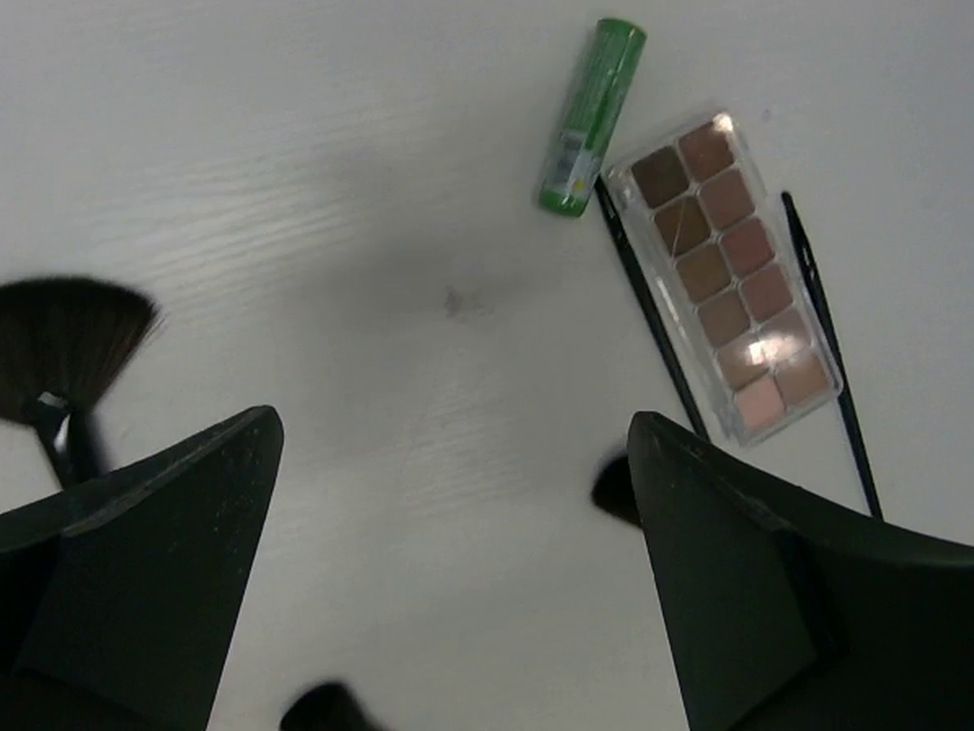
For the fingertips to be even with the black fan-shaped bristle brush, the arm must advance 2.4 inches.
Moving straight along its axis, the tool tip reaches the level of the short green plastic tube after 4.9 inches.
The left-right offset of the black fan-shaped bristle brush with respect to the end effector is 5.6 inches left.
